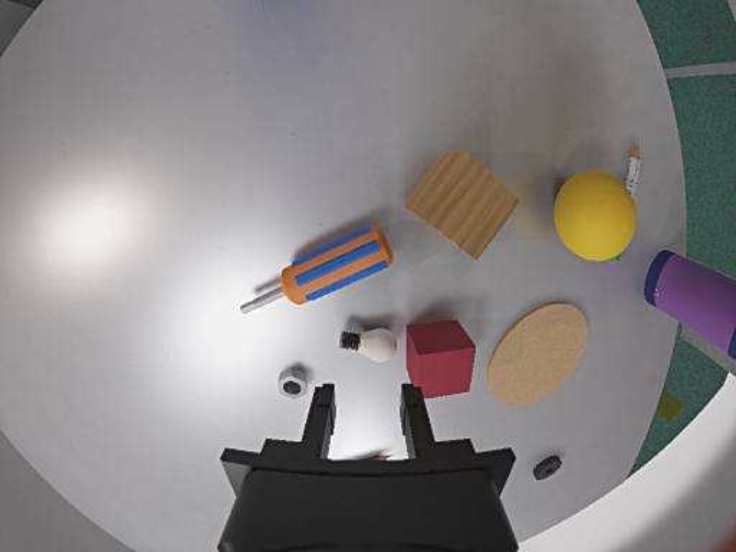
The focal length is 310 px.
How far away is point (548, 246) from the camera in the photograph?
7.38 inches

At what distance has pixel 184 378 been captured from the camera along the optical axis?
0.661 feet

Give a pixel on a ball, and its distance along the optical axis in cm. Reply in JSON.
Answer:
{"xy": [595, 214], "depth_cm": 13.2}

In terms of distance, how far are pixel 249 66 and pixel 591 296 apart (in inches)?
11.58

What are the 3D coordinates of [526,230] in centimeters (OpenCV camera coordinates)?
(10.5, -3.0, 18.2)

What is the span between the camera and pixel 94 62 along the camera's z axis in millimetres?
115

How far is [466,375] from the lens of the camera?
0.174 m

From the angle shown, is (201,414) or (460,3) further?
(201,414)

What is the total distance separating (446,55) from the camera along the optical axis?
14.2 centimetres

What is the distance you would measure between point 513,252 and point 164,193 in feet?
0.745

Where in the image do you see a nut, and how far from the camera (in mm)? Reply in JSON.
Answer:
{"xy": [292, 388], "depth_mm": 205}

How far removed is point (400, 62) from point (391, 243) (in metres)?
0.107

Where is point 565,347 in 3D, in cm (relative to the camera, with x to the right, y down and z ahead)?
(16.6, 6.0, 21.5)

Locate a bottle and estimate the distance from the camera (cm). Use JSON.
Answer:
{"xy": [695, 298], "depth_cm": 14.8}

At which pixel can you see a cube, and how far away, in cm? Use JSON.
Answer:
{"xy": [440, 358], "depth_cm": 16.7}

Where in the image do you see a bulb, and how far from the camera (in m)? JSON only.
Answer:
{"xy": [370, 344], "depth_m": 0.180}

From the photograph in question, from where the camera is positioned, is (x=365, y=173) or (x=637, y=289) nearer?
(x=365, y=173)

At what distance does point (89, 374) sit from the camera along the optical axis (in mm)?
196

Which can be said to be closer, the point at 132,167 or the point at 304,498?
the point at 304,498

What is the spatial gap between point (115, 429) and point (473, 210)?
386mm

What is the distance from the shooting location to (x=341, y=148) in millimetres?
158

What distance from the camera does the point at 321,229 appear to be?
0.567 feet

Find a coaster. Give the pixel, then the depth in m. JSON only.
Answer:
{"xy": [536, 354], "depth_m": 0.214}
